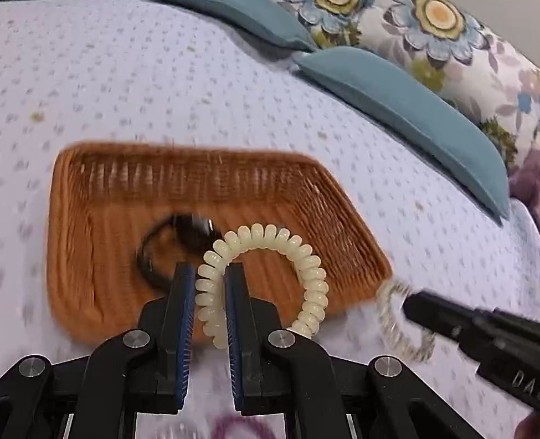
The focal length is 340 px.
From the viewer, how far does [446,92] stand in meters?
0.81

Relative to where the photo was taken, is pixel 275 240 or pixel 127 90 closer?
pixel 275 240

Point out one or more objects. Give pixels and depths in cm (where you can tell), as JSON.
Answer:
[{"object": "cream spiral hair tie", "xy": [291, 252]}, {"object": "brown wicker basket", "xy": [108, 192], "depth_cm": 29.8}]

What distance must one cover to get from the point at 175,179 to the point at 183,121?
166 millimetres

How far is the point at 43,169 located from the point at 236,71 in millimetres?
490

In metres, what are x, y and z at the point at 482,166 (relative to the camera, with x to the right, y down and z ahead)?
(0.505, -0.107, 0.684)

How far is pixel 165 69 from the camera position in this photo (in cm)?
57.1

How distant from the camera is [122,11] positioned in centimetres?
69.9

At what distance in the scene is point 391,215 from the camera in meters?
0.54

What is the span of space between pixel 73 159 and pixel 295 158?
23.8cm

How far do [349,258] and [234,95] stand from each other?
0.41m

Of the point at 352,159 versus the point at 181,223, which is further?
the point at 352,159

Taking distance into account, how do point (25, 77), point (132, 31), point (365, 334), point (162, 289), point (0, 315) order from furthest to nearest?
1. point (132, 31)
2. point (25, 77)
3. point (365, 334)
4. point (162, 289)
5. point (0, 315)

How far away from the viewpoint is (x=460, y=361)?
0.35m

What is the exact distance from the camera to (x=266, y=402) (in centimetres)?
7.1

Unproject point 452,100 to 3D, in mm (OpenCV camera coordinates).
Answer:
(515, -305, 806)

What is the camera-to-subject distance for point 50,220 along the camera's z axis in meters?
0.20

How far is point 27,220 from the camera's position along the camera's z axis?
249 mm
